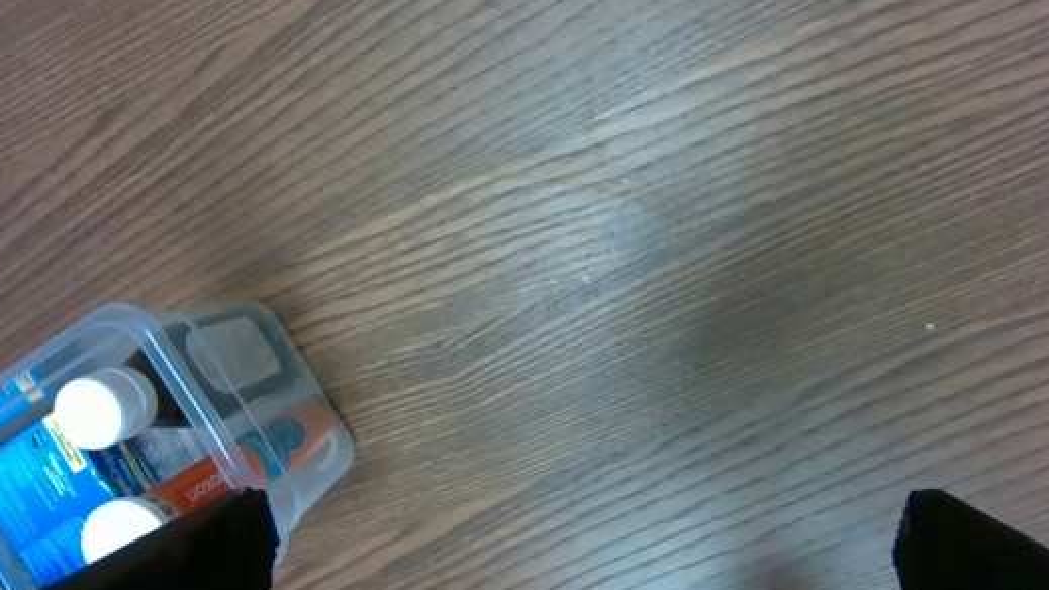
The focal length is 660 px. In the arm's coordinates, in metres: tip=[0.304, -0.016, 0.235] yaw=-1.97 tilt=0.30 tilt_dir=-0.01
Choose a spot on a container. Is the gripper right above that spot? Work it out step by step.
Container: pixel (221, 352)
Spot straight below the gripper: (635, 282)
Error right in the picture ≈ -0.194 m
Error up in the picture ≈ -0.030 m
Picture right, in the arm's axes = (cos(yaw), sin(yaw)) = (cos(-1.97), sin(-1.97)) = (-0.389, -0.921)
Picture up, in the arm's axes = (-sin(yaw), cos(yaw)) = (0.921, -0.389)
Move = error right × picture right + error up × picture up = -0.194 × (-0.389, -0.921) + (-0.030) × (0.921, -0.389) = (0.048, 0.190) m
Goal = tip + move = (0.304, -0.016) + (0.048, 0.190) = (0.352, 0.174) m
Length of the move = √(0.048² + 0.190²) = 0.196 m
Lined up (within 0.02 m)? 0.196 ≥ 0.02, so no
